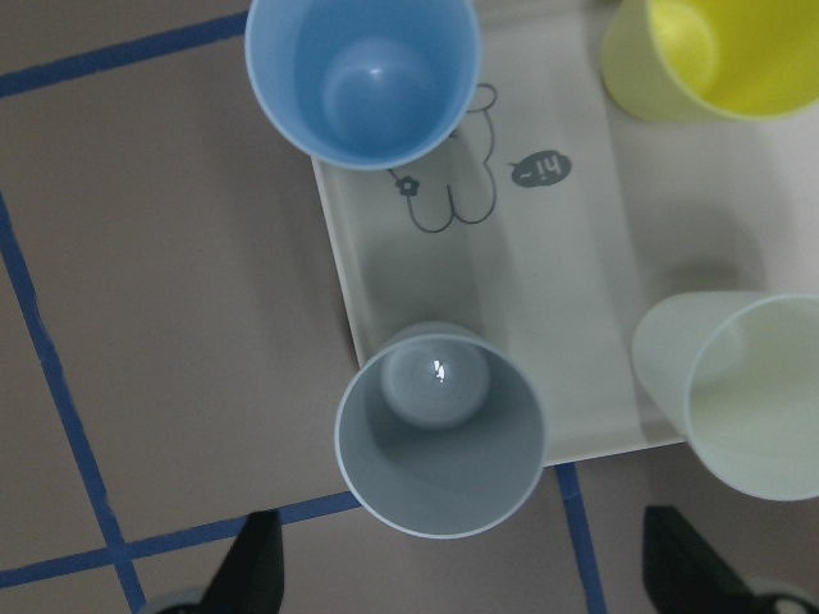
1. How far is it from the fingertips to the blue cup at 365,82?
My estimate: 196 millimetres.
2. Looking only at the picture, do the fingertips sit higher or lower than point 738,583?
The fingertips are higher in the picture.
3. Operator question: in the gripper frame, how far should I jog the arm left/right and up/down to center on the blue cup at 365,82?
You'd move 35 millimetres left and 147 millimetres up.
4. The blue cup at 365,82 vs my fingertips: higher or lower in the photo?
The blue cup at 365,82 is higher in the photo.
